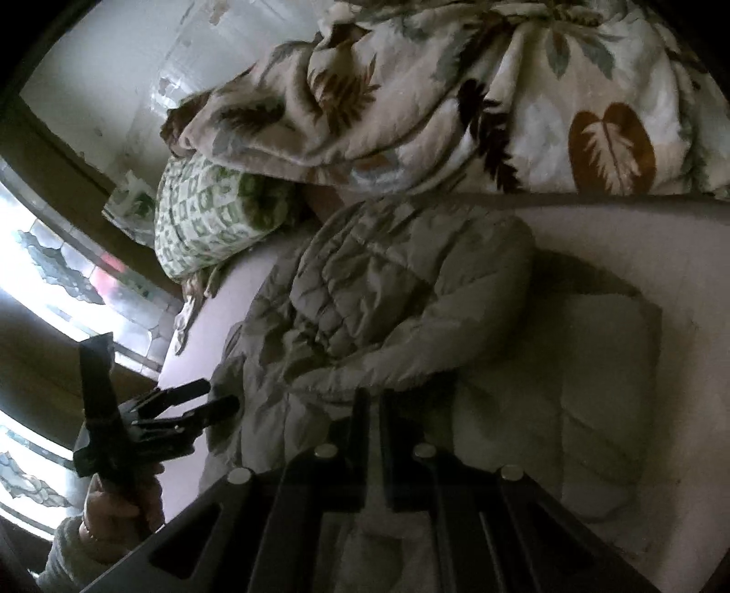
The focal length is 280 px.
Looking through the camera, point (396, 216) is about 25.4 cm away.
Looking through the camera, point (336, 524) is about 20.8 cm away.
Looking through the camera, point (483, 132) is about 23.3 cm away.
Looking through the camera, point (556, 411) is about 12.8 cm away.
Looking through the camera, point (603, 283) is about 17.8 cm away.
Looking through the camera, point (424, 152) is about 26.9 cm away.
